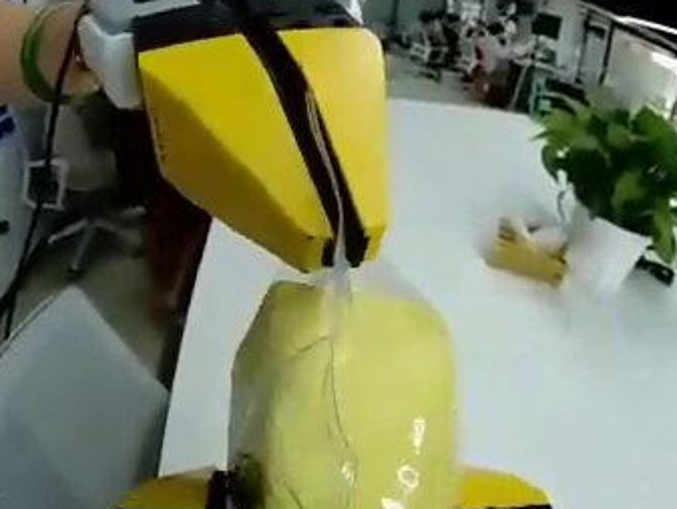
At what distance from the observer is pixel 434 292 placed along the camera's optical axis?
1.967 feet

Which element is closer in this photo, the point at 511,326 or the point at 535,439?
the point at 535,439

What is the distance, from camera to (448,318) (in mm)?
554

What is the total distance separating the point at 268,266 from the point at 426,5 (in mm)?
5816

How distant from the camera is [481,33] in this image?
4866 millimetres

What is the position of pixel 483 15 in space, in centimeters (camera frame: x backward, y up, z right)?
(-495.4, 333.5, 198.0)

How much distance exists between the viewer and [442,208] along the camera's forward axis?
2.723 feet

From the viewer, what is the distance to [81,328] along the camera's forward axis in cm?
32.7

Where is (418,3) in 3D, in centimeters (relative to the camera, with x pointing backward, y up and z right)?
(-509.4, 351.5, 111.1)

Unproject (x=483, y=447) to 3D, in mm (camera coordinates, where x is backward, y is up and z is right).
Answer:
(-386, -196, 150)

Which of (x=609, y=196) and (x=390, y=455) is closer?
(x=390, y=455)

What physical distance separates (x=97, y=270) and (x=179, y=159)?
2072mm

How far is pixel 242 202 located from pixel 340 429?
38mm

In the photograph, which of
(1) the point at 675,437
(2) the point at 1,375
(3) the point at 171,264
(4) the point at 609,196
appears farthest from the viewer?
(3) the point at 171,264

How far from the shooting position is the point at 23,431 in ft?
0.784

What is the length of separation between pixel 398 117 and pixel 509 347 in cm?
106.8

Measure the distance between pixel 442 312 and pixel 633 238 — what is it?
1.133ft

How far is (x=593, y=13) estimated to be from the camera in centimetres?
435.1

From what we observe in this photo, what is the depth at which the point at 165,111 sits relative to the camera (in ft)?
0.215

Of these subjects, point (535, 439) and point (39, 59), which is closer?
point (39, 59)

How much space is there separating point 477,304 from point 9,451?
0.580m

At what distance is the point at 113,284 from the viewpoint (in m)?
1.737

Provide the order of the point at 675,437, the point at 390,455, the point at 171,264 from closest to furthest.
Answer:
the point at 390,455 → the point at 675,437 → the point at 171,264
